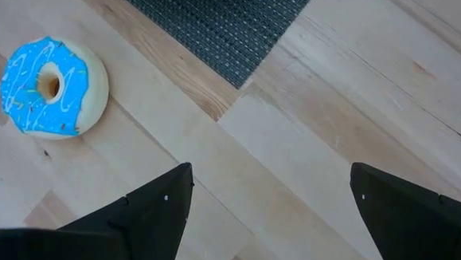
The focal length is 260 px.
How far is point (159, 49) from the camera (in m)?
0.215
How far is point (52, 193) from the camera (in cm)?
22.1
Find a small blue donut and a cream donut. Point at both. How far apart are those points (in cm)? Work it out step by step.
Small blue donut: at (41, 116), depth ≈ 19.4 cm
Cream donut: at (54, 84), depth ≈ 21.1 cm
Offset in the image plane ≈ 2.7 cm
Depth offset = 21.1 - 19.4 = 1.7 cm
Straight-line distance = √(offset in the image plane² + depth offset²) = √(2.7² + 1.7²) = 3.2 cm
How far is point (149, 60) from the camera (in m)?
0.216
